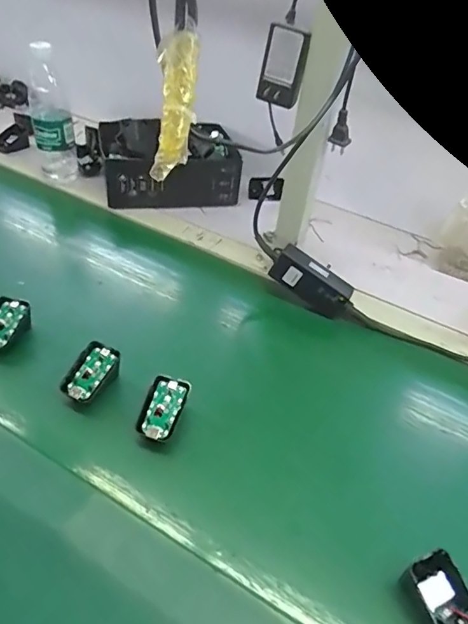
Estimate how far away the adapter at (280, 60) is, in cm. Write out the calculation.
Opposite edges: (292, 25), (275, 105)
True size parallel to the image plane ≈ 9.5 cm
Size in pixels = √((292 − 275)² + (105 − 25)²) = 82 px
Focal length ≈ 470 px
Distance = focal length × true size / size in pixels = 470 × 9.5 / 82 = 54.5 cm
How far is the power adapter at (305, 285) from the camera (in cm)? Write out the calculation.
Opposite edges: (277, 257), (345, 308)
True size parallel to the image plane ≈ 12.1 cm
Size in pixels = √((345 − 277)² + (308 − 257)²) = 85 px
Distance = focal length × true size / size in pixels = 470 × 12.1 / 85 = 66.9 cm
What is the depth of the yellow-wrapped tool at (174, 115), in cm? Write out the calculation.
Opposite edges: (174, 29), (164, 179)
True size parallel to the image plane ≈ 7.7 cm
Size in pixels = √((174 − 164)² + (179 − 29)²) = 150 px
Distance = focal length × true size / size in pixels = 470 × 7.7 / 150 = 24.1 cm
